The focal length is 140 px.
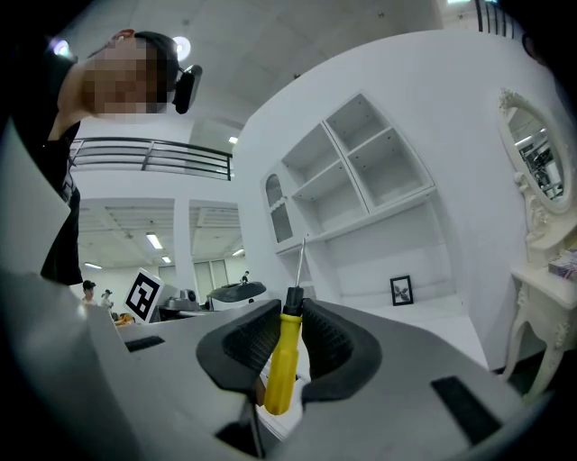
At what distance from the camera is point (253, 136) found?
189.5 cm

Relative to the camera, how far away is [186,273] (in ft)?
4.837

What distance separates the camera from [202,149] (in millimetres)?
2356

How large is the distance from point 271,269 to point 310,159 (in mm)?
1205

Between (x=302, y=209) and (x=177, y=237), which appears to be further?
(x=177, y=237)

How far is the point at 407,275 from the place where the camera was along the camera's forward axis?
606 mm

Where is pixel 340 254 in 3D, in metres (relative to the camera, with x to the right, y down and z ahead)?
(0.352, 0.163, 0.929)

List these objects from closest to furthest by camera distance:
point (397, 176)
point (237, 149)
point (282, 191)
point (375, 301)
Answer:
1. point (397, 176)
2. point (375, 301)
3. point (282, 191)
4. point (237, 149)

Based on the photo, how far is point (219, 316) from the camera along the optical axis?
74 mm

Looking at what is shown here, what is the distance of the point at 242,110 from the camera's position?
2.650 metres

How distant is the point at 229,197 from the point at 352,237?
2.102 m

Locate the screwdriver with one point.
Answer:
(281, 360)

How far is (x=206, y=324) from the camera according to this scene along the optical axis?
0.062 m

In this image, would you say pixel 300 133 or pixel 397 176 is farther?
pixel 300 133

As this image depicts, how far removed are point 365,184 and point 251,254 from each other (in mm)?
1697

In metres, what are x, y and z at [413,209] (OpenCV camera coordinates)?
(0.671, -0.121, 0.595)

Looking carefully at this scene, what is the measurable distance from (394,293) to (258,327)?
876mm

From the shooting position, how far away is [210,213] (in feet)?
8.509
